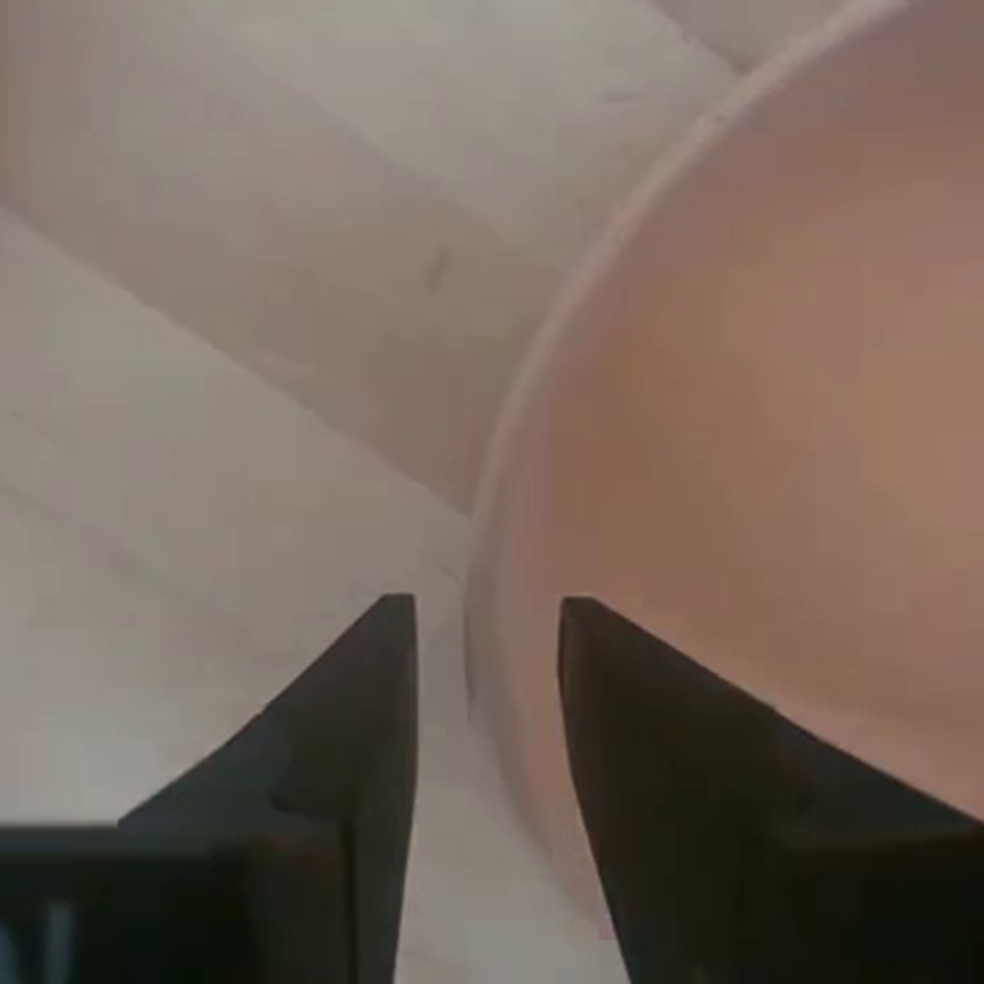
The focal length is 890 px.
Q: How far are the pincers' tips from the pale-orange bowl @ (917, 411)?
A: 89 millimeters
